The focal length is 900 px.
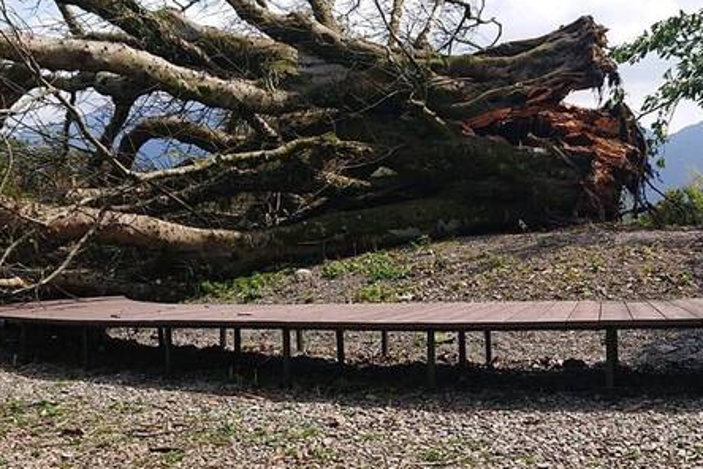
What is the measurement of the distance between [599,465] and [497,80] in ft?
26.7

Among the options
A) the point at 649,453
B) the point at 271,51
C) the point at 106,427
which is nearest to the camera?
the point at 649,453

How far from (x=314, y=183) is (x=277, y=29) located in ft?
6.77

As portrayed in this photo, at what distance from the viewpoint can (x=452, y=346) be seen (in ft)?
22.2

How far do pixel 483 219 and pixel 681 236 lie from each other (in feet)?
8.29

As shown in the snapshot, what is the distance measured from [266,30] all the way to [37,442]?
744 cm

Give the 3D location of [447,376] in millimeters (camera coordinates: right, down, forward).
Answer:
(589, 866, 5543)

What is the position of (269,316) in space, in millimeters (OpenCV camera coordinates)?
(-492, 490, 5453)

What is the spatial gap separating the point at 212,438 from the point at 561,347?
3152 millimetres

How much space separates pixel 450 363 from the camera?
6.07m

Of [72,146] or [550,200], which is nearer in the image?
[72,146]

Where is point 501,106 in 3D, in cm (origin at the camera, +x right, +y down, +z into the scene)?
(186, -158, 1103)

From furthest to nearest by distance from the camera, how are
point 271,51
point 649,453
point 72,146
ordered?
1. point 271,51
2. point 72,146
3. point 649,453

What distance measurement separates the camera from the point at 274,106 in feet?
33.0

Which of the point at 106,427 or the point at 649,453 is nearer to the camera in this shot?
the point at 649,453

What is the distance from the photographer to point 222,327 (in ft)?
17.7

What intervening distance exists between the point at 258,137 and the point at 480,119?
2804 mm

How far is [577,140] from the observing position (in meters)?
11.2

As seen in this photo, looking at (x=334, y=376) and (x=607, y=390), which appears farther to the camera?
(x=334, y=376)

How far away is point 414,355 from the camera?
6.43 m

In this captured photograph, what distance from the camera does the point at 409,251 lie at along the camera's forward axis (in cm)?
965

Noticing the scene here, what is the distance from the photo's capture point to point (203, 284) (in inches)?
364

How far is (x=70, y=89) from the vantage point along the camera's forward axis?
9472 mm
